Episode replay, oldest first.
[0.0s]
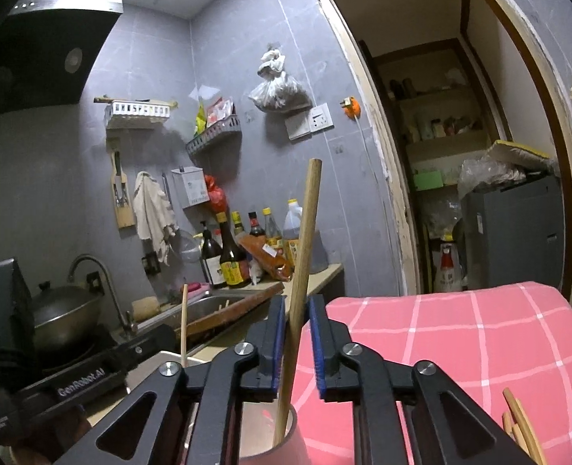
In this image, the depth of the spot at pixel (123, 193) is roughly 73 centimeters.
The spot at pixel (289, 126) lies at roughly 82 centimeters from the camera.
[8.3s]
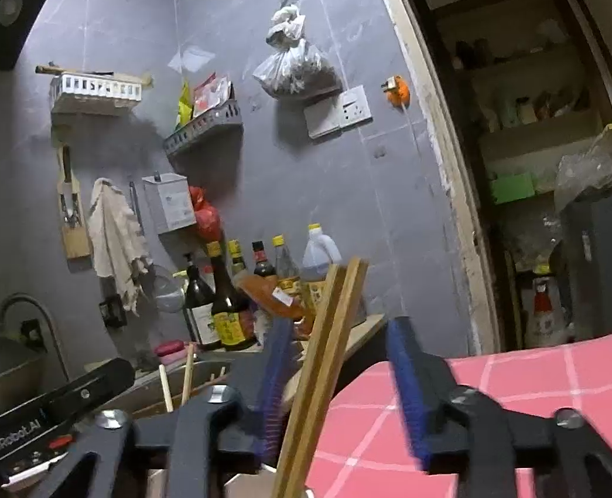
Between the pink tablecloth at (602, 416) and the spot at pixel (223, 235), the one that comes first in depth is the pink tablecloth at (602, 416).
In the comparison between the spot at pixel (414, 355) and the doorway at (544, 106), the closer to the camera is the spot at pixel (414, 355).
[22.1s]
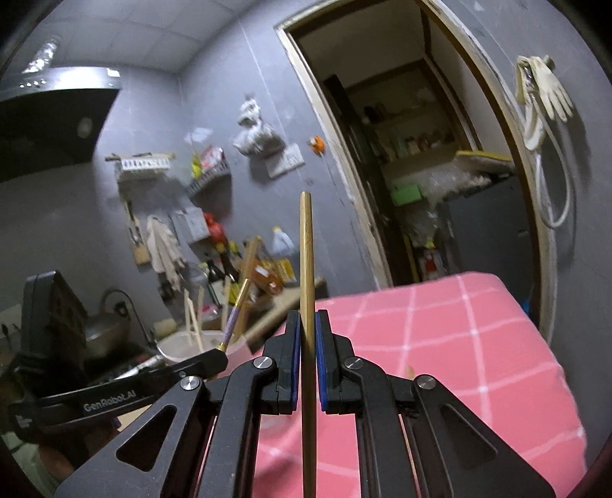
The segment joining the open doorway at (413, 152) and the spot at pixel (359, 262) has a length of 147 centimeters.
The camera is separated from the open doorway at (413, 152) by 176 centimeters.
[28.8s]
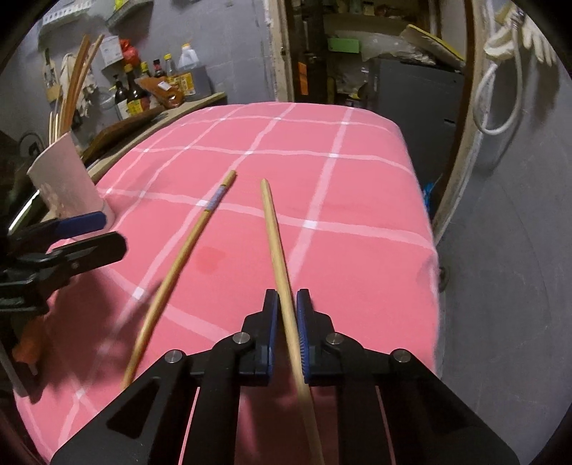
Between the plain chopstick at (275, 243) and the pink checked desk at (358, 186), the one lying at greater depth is the pink checked desk.
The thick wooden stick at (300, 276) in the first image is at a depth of 12 centimeters.
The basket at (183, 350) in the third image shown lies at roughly 33 centimeters from the camera.
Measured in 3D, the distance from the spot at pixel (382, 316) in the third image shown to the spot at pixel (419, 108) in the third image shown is 204 centimeters.
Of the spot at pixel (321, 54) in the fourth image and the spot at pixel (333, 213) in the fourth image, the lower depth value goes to the spot at pixel (333, 213) in the fourth image.
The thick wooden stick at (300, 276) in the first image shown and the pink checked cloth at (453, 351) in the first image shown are 27 centimeters apart.
